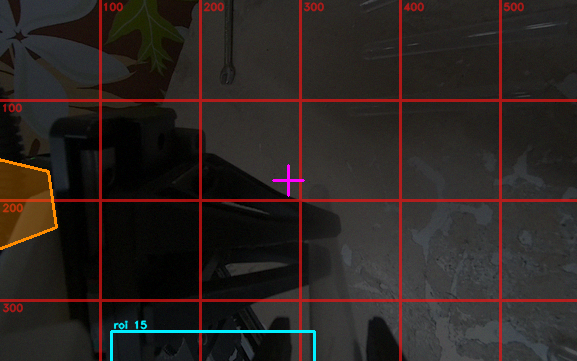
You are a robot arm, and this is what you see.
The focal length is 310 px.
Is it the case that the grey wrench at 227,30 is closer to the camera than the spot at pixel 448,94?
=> no
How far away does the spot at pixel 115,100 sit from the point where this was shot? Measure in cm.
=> 58.6
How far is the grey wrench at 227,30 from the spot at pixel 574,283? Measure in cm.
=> 45.3
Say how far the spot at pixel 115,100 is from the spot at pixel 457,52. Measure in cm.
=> 57.2
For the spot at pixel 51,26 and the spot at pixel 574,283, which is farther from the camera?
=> spot at pixel 51,26
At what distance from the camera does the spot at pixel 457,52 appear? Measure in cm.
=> 21.7
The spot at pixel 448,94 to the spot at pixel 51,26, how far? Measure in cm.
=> 55.7
